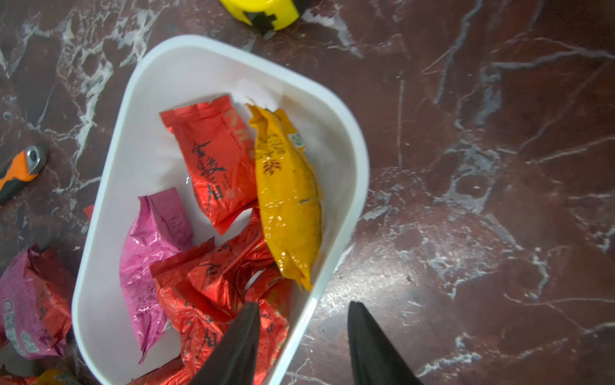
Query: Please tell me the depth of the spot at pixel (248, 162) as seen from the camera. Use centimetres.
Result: About 16.5 cm from the camera.
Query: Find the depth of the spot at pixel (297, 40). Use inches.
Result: Around 7.0 in.
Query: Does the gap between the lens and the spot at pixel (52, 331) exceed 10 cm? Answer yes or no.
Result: yes
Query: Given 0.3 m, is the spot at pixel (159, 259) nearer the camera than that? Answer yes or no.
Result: yes
